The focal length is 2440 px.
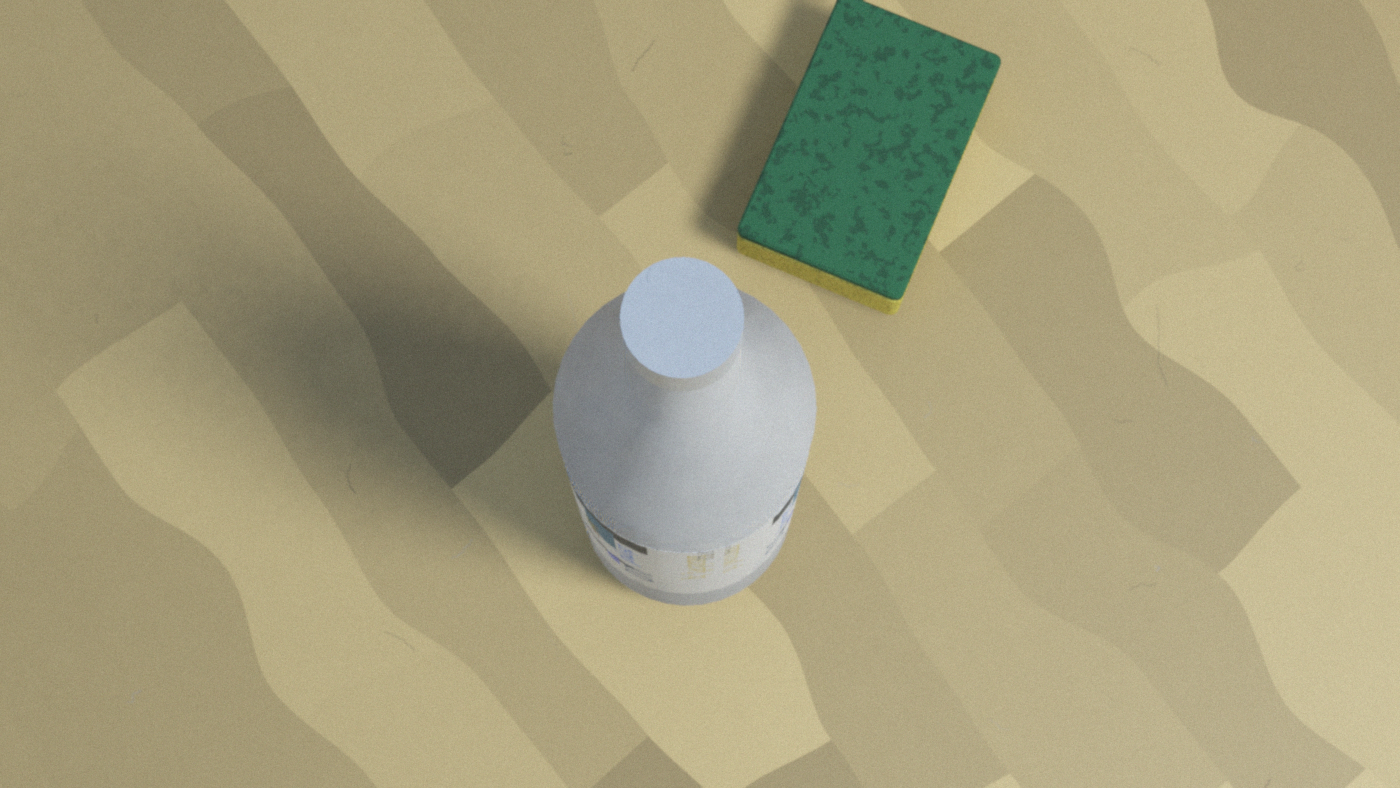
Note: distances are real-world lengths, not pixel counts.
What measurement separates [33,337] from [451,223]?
0.521 ft

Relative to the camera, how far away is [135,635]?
34.46 inches

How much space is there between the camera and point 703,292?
1.937ft

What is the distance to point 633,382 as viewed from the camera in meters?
0.628

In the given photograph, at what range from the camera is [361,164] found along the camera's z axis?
0.909 m

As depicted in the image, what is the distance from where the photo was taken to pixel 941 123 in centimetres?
88.1

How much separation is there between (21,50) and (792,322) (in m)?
0.308

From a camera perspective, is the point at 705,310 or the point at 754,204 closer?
the point at 705,310

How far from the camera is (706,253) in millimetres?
902

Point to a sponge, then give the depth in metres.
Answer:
(867, 154), 0.878 metres

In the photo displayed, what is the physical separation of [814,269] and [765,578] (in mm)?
113

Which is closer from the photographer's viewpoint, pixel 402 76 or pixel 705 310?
pixel 705 310

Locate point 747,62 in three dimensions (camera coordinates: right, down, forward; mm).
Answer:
(18, -125, 917)

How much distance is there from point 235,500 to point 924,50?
29.9 cm

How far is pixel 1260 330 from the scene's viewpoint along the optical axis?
0.897 meters

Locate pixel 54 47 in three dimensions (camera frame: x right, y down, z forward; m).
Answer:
(-0.243, -0.130, 0.918)

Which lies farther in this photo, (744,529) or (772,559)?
(772,559)

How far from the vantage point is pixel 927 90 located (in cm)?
88.3
